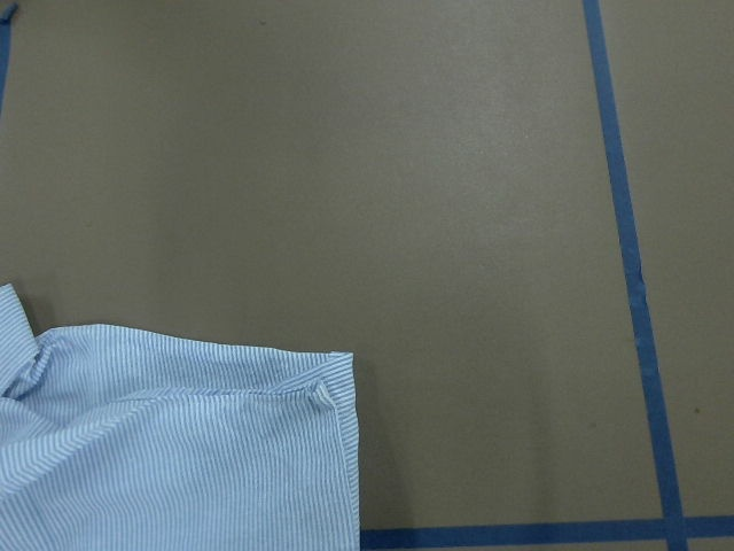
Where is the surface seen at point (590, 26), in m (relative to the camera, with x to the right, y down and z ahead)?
(0.142, -0.158, 0.339)

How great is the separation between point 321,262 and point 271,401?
8.5 cm

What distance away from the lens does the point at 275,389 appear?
11.78 inches

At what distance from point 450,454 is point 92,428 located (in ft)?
0.649

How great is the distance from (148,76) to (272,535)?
29.6 centimetres

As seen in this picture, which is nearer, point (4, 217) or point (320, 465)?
point (320, 465)

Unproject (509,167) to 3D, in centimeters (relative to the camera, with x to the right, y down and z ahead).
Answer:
(8.5, -6.4, 32.0)

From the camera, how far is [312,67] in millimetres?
347

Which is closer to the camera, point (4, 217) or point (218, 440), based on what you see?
point (218, 440)

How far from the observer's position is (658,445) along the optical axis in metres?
0.277

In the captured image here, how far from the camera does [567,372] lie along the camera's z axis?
0.290m

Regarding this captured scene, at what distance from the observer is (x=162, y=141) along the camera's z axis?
0.343m

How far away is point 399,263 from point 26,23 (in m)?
0.318

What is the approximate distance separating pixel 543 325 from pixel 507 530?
109 mm

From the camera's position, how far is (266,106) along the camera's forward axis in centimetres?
34.3

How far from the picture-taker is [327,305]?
30.9cm

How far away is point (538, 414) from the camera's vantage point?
28.6cm

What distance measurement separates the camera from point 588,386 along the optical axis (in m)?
0.287

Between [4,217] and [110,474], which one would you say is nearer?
[110,474]

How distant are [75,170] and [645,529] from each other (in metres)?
0.391

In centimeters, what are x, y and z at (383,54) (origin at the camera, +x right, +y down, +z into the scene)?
(1.0, -14.3, 34.5)
